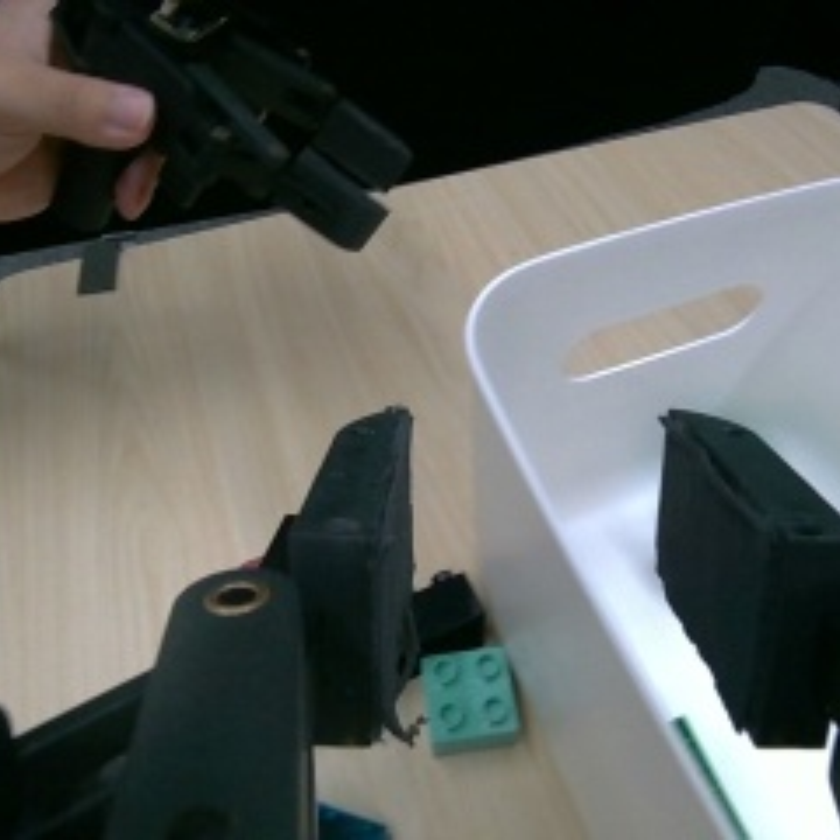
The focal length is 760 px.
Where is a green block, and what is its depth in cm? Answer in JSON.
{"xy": [463, 677], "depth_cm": 27.8}
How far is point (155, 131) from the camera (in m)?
0.270
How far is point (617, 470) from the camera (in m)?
0.332
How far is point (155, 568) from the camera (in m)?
0.325
